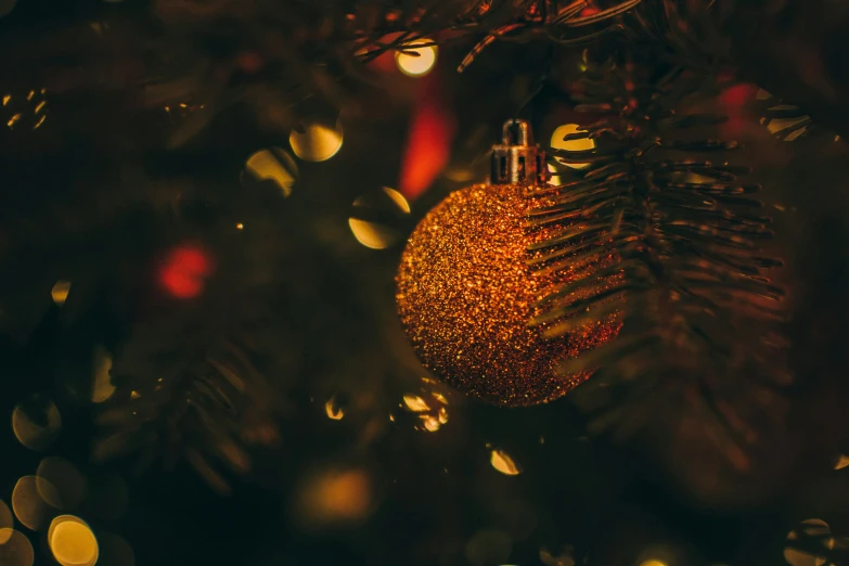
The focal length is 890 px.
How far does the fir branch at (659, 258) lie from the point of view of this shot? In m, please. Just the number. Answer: 0.198
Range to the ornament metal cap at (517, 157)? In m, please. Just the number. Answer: 0.241
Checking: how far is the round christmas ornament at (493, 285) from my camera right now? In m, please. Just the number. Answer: 0.222
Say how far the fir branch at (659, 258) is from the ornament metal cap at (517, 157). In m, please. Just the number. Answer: 0.058
